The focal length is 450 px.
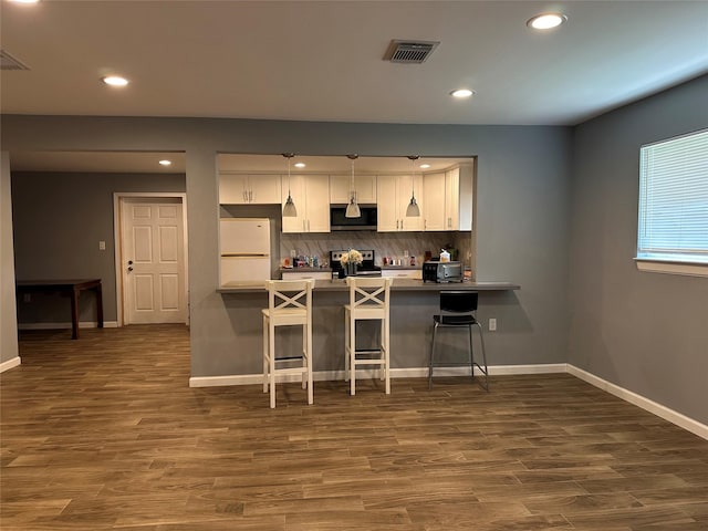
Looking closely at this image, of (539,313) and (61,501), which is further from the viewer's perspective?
(539,313)

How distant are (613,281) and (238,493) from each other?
133 inches

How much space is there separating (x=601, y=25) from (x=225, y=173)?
17.6ft

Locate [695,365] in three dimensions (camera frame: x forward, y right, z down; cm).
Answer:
(307, 233, 68)

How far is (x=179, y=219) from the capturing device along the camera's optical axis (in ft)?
23.8

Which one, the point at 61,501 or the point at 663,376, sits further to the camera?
the point at 663,376

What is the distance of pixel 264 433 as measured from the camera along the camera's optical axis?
10.3ft

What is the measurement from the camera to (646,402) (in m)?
3.50

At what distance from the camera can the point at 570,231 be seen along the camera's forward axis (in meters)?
4.42

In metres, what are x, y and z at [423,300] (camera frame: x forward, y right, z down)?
(4.36, 0.67, 0.34)

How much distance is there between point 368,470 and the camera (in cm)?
261

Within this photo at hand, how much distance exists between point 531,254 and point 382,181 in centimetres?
296

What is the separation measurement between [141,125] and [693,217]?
14.3ft

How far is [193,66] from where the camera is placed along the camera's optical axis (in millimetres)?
2732

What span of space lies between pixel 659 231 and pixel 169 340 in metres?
5.65

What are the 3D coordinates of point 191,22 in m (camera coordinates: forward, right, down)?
(2.17, -0.78, -1.18)

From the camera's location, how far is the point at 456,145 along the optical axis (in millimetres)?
4262

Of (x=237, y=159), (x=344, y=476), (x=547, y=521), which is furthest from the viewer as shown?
(x=237, y=159)

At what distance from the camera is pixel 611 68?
2.80 meters

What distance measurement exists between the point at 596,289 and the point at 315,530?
3.25 metres

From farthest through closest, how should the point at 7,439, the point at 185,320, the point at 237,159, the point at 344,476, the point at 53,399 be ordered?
the point at 185,320 → the point at 237,159 → the point at 53,399 → the point at 7,439 → the point at 344,476

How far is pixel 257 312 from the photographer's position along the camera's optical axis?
4168 mm

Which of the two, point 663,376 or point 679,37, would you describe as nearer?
point 679,37
